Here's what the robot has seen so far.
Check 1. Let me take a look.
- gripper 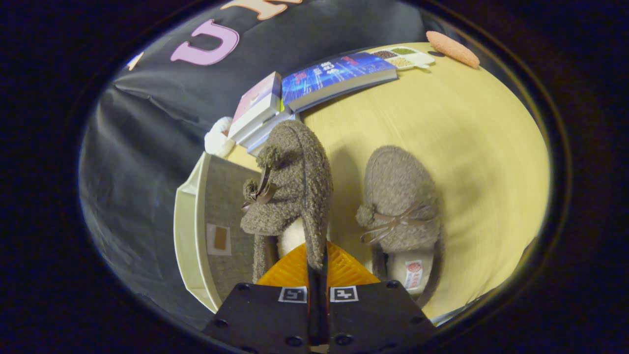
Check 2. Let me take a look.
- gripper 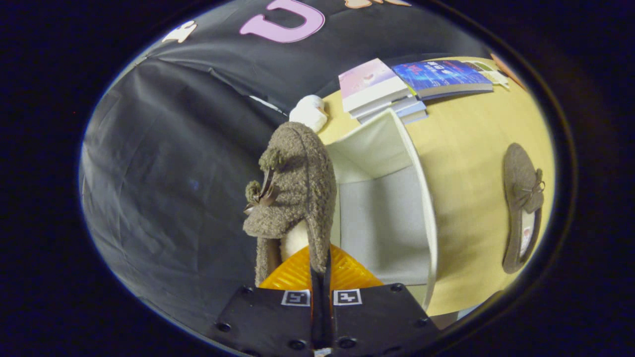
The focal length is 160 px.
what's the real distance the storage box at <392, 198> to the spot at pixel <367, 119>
0.204 metres
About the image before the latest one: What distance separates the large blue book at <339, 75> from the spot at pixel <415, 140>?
0.222 metres
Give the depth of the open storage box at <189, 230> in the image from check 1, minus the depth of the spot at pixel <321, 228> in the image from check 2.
0.124 metres
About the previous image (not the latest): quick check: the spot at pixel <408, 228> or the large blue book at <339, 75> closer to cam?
the spot at pixel <408, 228>
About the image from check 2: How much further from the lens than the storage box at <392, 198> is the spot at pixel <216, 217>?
0.263 metres
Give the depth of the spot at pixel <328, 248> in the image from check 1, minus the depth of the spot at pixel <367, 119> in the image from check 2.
-0.201 metres
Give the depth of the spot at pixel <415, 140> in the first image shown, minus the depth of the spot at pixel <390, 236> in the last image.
-0.049 metres
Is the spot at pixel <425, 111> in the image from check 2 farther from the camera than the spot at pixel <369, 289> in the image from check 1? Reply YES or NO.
YES
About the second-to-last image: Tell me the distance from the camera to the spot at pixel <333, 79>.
0.268 metres
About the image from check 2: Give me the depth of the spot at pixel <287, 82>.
0.628 metres
